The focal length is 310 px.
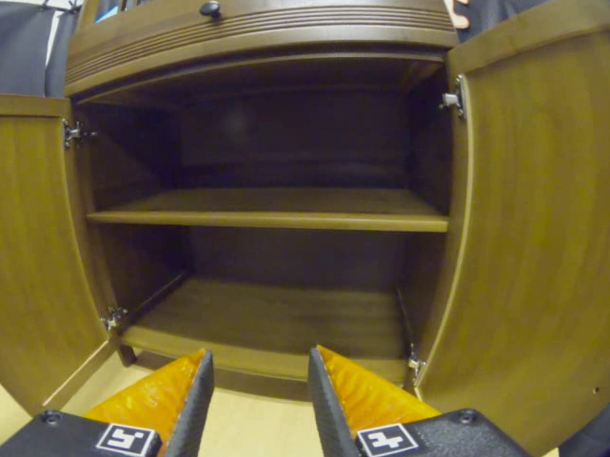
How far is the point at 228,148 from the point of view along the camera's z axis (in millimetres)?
596

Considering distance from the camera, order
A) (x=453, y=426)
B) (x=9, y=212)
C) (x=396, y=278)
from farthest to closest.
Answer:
(x=396, y=278) > (x=9, y=212) > (x=453, y=426)

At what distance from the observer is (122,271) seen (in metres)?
0.488

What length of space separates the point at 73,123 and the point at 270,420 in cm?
63.7

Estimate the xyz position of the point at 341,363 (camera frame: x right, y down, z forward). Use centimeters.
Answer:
(1.8, 7.0, 12.7)

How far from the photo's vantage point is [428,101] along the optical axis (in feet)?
1.217

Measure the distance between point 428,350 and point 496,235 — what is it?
21.5 cm

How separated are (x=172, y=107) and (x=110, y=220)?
316 millimetres

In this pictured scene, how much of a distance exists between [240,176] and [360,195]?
26.5cm

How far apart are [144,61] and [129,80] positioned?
0.037 meters

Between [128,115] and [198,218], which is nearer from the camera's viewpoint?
[198,218]

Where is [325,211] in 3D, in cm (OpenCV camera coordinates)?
(2.6, -2.4, 37.5)

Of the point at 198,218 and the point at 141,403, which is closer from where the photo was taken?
the point at 141,403

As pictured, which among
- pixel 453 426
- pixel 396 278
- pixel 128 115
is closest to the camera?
pixel 453 426

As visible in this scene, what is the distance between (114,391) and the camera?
44.0cm

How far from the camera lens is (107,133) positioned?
0.399m

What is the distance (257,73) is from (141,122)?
275mm

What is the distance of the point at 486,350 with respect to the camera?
0.230 m

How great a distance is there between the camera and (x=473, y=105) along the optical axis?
241mm

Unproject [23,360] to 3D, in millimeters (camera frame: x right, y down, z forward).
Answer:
(-397, 221, 255)

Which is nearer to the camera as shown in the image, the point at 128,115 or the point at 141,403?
the point at 141,403

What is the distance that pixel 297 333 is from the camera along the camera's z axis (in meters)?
0.543

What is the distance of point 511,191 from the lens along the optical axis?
206mm
